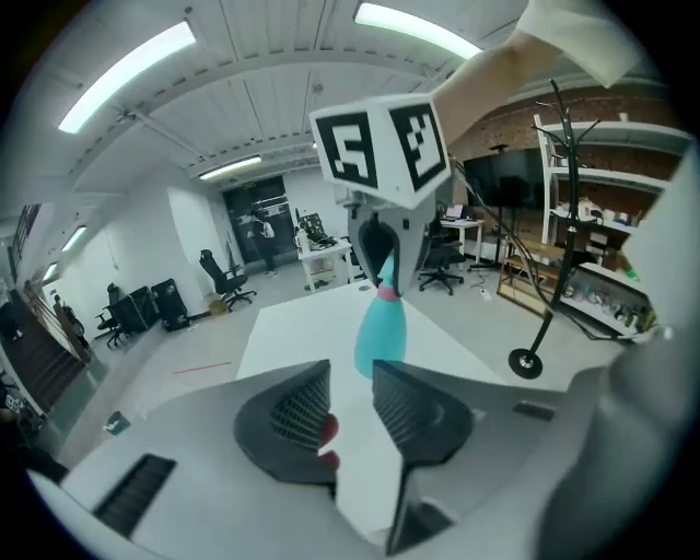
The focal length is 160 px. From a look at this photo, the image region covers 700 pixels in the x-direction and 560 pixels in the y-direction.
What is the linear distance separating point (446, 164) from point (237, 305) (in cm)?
349.5

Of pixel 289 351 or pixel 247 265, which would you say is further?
pixel 247 265

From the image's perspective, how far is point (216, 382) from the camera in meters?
1.221

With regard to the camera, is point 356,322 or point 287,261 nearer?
point 356,322

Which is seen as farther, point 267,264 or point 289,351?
point 267,264

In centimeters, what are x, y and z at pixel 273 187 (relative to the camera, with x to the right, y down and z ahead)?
(-214.8, -267.9, 414.0)

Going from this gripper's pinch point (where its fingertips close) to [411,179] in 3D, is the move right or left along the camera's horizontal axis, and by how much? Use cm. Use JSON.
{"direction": "right", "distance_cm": 2.9}

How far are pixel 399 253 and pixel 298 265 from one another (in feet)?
14.890

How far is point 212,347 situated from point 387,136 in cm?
263.9

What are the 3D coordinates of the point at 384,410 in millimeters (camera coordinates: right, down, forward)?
(22, 82, 87)

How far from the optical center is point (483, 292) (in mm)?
1869

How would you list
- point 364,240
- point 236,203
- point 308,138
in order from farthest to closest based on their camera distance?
1. point 236,203
2. point 308,138
3. point 364,240

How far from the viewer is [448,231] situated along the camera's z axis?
8.387 ft

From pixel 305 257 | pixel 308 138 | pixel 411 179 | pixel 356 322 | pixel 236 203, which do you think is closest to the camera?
pixel 411 179

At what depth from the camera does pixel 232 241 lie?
4.065m

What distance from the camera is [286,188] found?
4.193 m

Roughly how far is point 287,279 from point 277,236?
1.732 metres

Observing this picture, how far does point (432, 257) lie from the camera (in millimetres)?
2046

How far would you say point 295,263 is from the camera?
4619 millimetres

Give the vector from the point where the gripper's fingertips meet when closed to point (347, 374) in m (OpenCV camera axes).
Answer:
(-0.012, 0.170, 0.251)

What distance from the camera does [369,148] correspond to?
84mm

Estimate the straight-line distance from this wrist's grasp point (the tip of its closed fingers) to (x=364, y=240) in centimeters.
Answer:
13.8

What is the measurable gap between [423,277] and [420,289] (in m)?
0.382

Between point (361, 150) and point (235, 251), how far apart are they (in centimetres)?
525.2

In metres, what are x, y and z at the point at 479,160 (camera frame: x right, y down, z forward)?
(1.957, -1.807, 1.750)

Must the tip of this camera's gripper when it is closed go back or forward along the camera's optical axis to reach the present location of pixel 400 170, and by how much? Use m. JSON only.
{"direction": "back", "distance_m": 0.029}

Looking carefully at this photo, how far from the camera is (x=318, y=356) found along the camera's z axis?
17.29 inches
